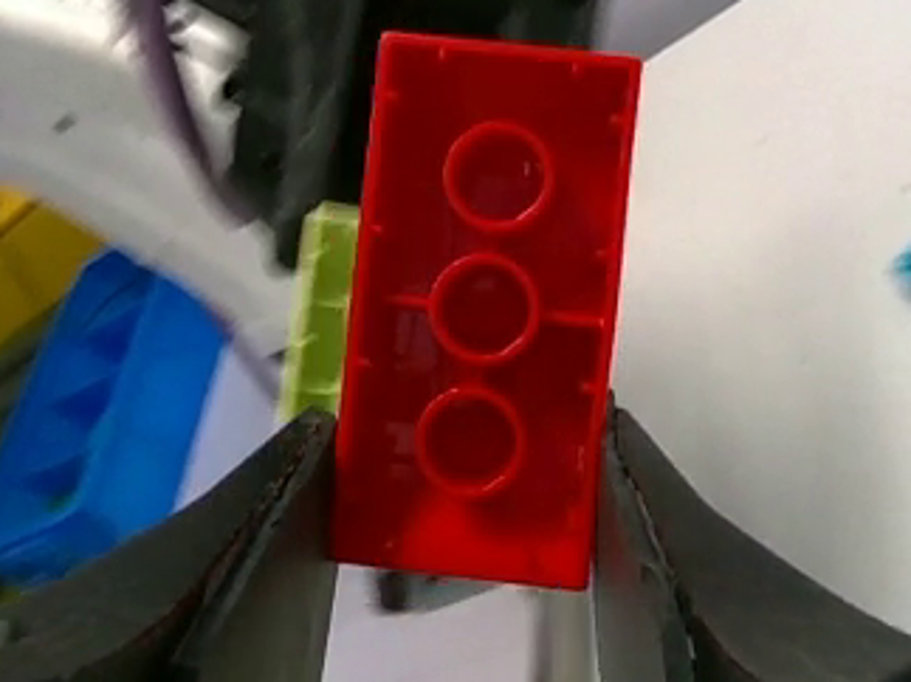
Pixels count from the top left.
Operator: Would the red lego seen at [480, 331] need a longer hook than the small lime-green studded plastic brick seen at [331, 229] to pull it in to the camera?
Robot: No
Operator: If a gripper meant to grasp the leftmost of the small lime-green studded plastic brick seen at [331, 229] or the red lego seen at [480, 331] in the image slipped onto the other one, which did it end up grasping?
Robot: The red lego
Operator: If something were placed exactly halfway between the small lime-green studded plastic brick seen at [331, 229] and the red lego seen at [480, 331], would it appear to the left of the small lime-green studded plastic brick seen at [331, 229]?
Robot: No
